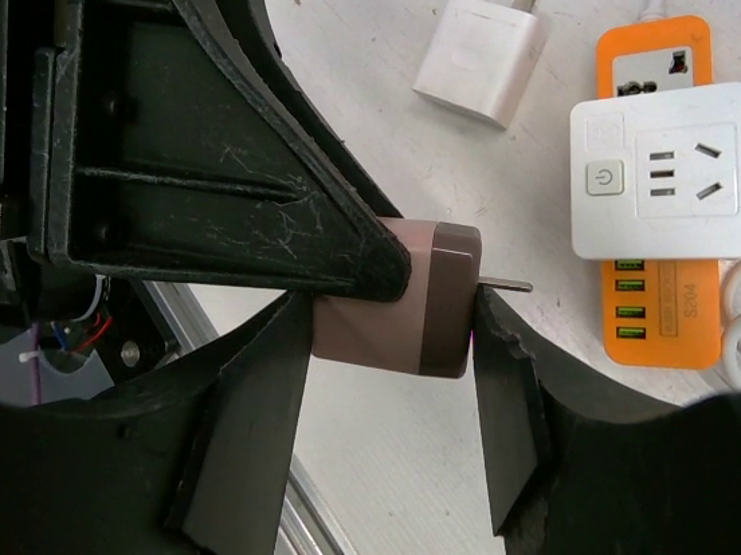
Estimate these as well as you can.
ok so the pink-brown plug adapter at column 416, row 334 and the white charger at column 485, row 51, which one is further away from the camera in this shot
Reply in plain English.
Of the pink-brown plug adapter at column 416, row 334 and the white charger at column 485, row 51, the camera is farther from the white charger.
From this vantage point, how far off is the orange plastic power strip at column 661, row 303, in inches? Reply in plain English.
The depth of the orange plastic power strip at column 661, row 303 is 9.3 inches.
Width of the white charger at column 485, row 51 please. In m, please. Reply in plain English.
The estimated width of the white charger at column 485, row 51 is 0.056 meters.
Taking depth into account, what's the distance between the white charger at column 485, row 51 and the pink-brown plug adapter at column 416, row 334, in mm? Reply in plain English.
The white charger at column 485, row 51 and the pink-brown plug adapter at column 416, row 334 sit about 183 millimeters from each other.
